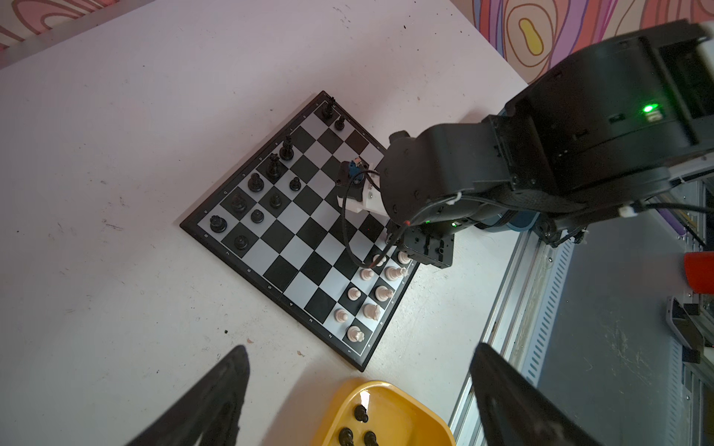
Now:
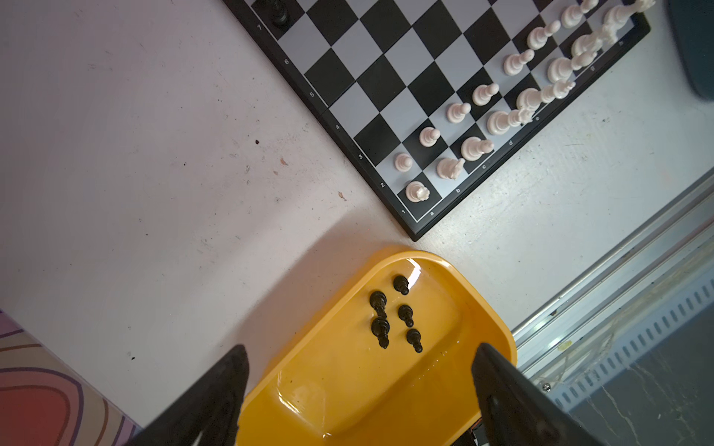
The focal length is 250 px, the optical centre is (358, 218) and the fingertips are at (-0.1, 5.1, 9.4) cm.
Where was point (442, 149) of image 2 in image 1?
[364, 298]
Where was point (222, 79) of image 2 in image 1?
[194, 291]
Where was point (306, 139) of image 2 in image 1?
[266, 317]
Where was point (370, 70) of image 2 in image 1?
[307, 262]
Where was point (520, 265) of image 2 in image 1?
[437, 361]
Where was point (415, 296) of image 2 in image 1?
[374, 419]
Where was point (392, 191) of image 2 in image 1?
[338, 338]
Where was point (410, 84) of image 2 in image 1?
[334, 264]
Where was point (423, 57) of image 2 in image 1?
[339, 247]
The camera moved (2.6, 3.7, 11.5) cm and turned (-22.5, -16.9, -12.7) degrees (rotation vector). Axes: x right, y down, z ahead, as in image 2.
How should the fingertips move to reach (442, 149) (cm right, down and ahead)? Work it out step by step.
In image 1: (364, 298)
Lens distortion: small, but non-square pixels can throw off triangulation
Estimated depth ≈ 23.2 cm
Right of the camera ≈ 7.8 cm
Down from the camera ≈ -6.0 cm
Offset = (right, down, depth) - fingertips = (7.8, -6.0, 23.2) - (-0.1, 5.1, 9.4) = (7.9, -11.1, 13.8) cm
Between the fingers? no
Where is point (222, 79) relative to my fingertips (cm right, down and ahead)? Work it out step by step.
In image 1: (194, 291)
Lens distortion: small, but non-square pixels can throw off triangulation
Estimated depth ≈ 22.6 cm
Right of the camera ≈ -12.3 cm
Down from the camera ≈ -11.7 cm
Offset = (right, down, depth) - fingertips = (-12.3, -11.7, 22.6) - (-0.1, 5.1, 9.4) = (-12.2, -16.8, 13.2) cm
Between the fingers? no
